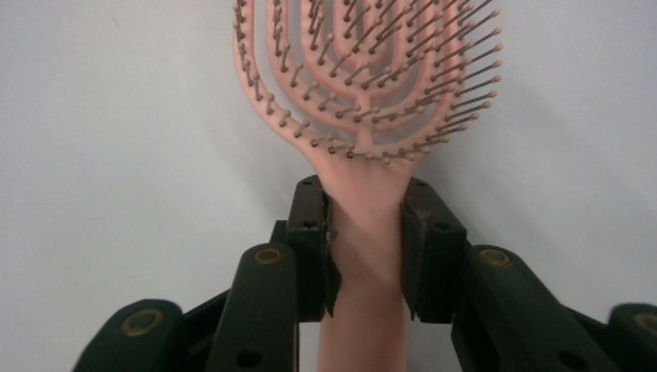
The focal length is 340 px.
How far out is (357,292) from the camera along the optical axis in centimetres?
8.0

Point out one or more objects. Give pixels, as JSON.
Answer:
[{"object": "pink hairbrush", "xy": [364, 76]}]

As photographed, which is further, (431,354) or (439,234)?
(431,354)

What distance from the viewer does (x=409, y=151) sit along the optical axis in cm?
7.7

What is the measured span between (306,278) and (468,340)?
34mm

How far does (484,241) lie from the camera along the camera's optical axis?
129mm

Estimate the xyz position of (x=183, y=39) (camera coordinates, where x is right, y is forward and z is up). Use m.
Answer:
(-0.060, 0.140, 0.061)

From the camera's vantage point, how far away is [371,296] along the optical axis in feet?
0.26

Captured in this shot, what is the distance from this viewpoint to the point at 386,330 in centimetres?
7.9

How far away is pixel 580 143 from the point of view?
133mm

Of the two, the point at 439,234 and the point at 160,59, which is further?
the point at 160,59

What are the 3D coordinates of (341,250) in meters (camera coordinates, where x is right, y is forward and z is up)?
(0.003, 0.082, -0.016)

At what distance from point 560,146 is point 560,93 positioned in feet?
0.07

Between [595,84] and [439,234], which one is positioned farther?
[595,84]

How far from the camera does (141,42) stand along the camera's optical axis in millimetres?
140

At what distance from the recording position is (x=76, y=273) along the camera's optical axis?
12.9 cm

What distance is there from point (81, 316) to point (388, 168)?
0.428ft
